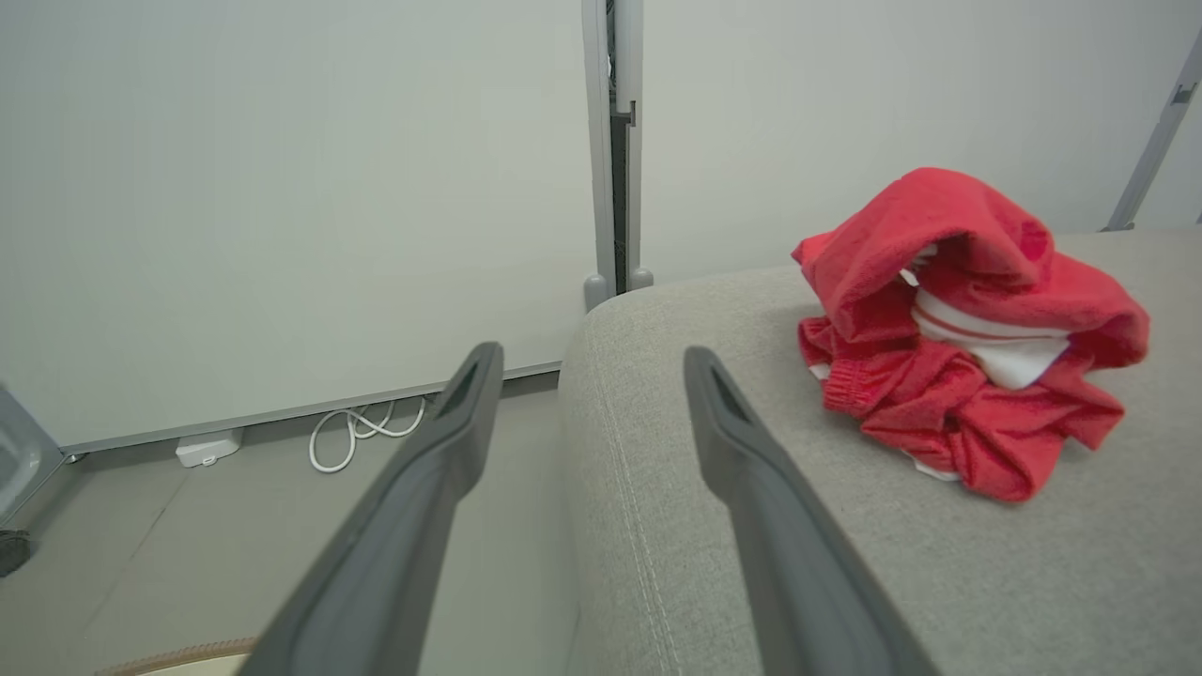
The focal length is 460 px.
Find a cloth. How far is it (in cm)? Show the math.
Pixel: (962, 353)
Edges: (881, 441), (1038, 221)
Size in the image = √((1038 − 881)² + (441 − 221)²) = 270 px
Physical size ≈ 14.3 cm
Depth = focal length × physical size ÷ size in the image = 460 × 14.3 ÷ 270 = 24.4 cm
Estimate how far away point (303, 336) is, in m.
0.703
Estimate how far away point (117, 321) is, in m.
0.628
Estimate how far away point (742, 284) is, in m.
0.464
